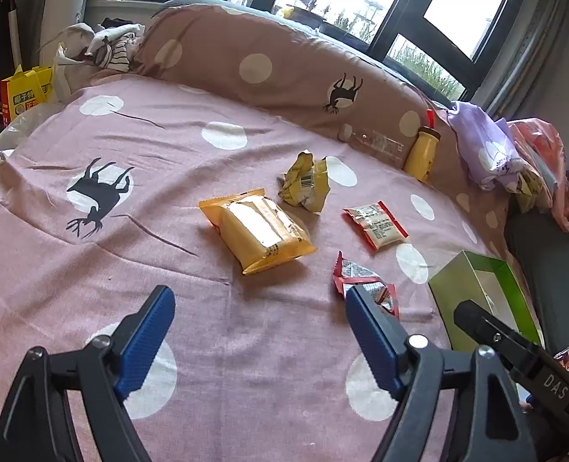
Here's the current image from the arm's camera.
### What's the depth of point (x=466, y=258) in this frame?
Approximately 26.6cm

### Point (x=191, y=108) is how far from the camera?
Approximately 35.9cm

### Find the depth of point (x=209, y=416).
Approximately 13.2cm

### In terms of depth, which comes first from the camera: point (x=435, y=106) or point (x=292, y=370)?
Point (x=292, y=370)

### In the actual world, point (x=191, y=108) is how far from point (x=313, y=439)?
Approximately 44.2cm

